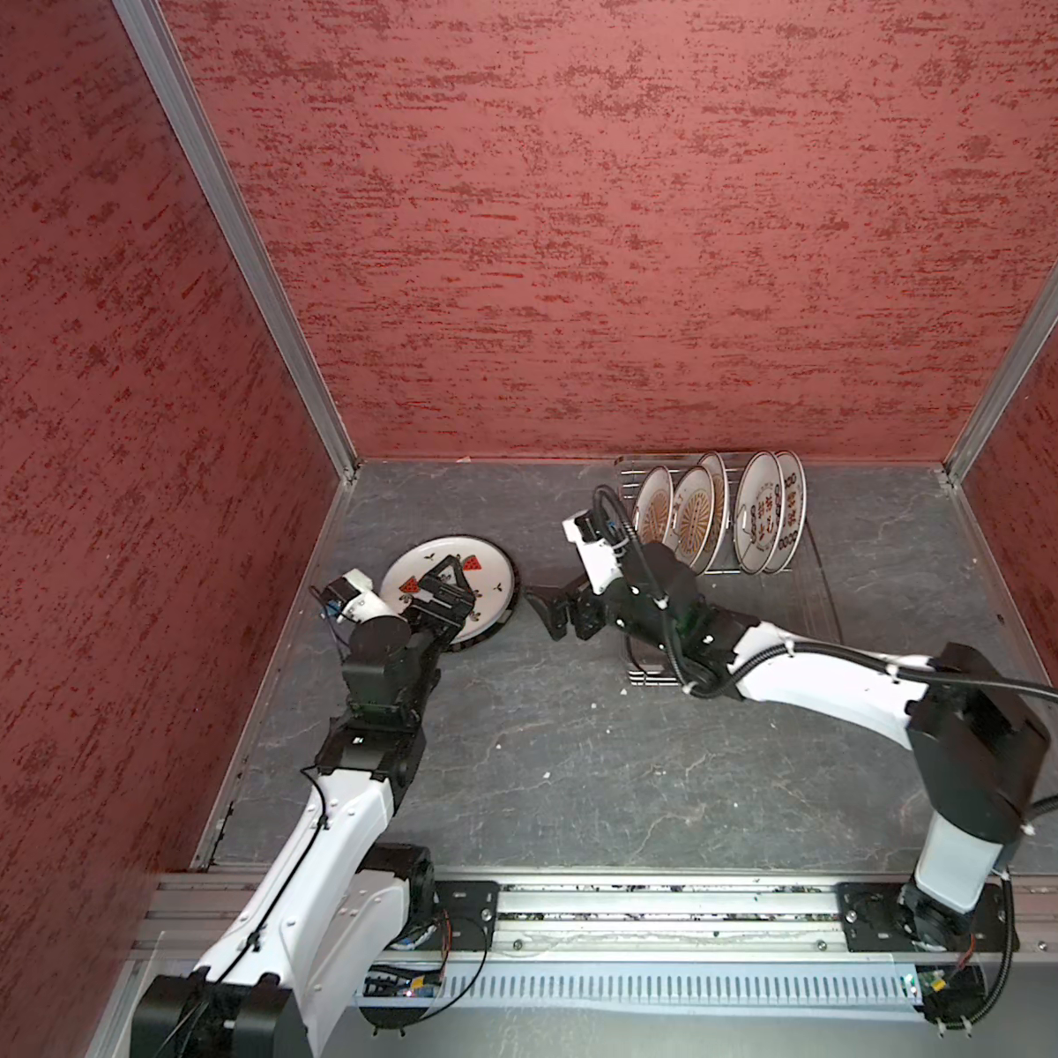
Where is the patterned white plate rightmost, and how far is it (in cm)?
(794, 492), 101.2 cm
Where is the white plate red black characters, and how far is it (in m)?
(760, 514), 1.058 m
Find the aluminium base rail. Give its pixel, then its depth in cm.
(540, 914), 76.5 cm
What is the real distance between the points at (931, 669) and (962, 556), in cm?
71.5
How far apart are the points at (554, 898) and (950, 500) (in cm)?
98.7
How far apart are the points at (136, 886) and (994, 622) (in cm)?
123.9
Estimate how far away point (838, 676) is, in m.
0.537
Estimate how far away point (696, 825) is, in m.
0.826
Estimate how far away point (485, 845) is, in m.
0.806
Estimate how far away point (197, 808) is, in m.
0.849
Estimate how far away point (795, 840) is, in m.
0.815
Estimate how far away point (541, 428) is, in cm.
121.4
